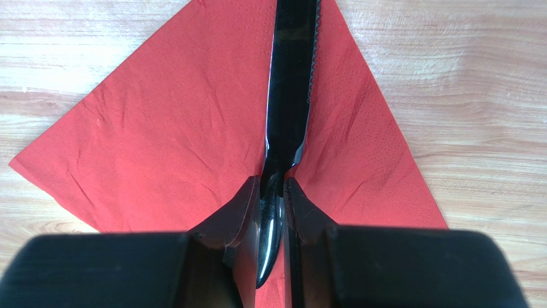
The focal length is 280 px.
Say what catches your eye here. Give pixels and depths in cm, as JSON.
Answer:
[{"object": "black serrated knife", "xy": [292, 77], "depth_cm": 12.3}]

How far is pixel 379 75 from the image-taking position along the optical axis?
0.12 meters

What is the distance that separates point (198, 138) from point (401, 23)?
0.357 feet

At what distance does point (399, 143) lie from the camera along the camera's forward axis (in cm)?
13.9

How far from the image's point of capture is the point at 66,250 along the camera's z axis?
0.03 meters

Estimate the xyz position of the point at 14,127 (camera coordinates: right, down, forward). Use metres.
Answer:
(-0.146, -0.014, 0.156)

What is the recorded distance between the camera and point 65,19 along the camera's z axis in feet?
0.41

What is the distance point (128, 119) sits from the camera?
145mm

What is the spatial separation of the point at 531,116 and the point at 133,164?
0.676 feet

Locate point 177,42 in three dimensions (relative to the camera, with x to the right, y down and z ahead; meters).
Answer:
(-0.042, -0.050, 0.124)

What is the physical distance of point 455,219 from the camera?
0.529 ft

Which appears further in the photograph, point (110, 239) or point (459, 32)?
point (459, 32)

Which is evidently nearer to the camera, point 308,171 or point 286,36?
point 286,36

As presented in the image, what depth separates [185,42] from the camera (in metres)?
0.12

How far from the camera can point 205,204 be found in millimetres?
169

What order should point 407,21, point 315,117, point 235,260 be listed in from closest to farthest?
point 235,260 < point 407,21 < point 315,117

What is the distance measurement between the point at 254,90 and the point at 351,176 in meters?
0.07

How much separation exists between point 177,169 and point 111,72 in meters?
0.06
